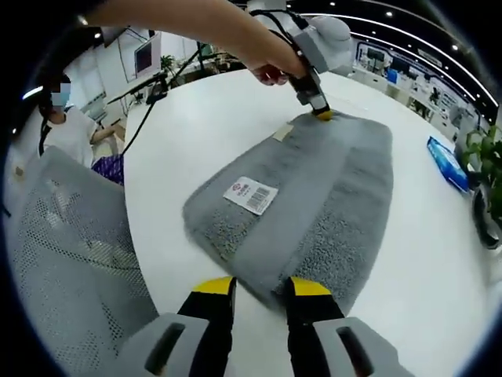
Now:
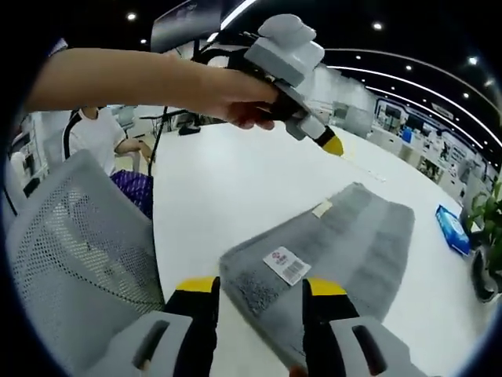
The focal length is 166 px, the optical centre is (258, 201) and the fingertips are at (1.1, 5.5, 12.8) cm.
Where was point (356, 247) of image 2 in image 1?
[329, 163]
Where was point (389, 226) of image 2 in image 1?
[365, 141]
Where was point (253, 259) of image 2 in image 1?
[213, 198]
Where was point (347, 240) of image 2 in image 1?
[318, 158]
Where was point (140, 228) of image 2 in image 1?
[114, 199]
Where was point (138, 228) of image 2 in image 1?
[113, 200]
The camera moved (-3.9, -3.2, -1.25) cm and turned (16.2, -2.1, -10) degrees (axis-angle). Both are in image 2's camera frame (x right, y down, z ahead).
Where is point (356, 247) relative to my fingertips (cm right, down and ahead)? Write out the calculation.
In image 1: (329, 163)
Lens distortion: too large to triangulate
Depth by eye ≈ 20.0 cm
Right of the camera ≈ 13.9 cm
Down from the camera ≈ 6.4 cm
From the fingertips = (right, down, depth) - fingertips = (13.9, 6.4, 20.0) - (1.1, 5.5, 12.8) = (12.8, 0.9, 7.2) cm
Between the fingers? no
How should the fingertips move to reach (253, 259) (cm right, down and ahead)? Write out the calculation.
In image 1: (213, 198)
Lens distortion: small
With the camera's turn undone = (213, 198) rotated by (-16.2, 2.1, 10) degrees = (215, 238)
Disparity in x = 215 - 253 = -38 px
Pixels from centre = 215 - 258 = -43 px
Depth = (focal length · move right - pixels from centre · move ahead) / disparity = (166 · (-3.9) - (-43) · (-1.25)) / (-38) = (-647.4 - 53.75) / (-38) = -701.15 / (-38) = 18.5 cm
Right of the camera ≈ -0.6 cm
Down from the camera ≈ 6.7 cm
From the fingertips = (right, down, depth) - fingertips = (-0.6, 6.7, 18.5) - (1.1, 5.5, 12.8) = (-1.7, 1.2, 5.7) cm
Between the fingers? no
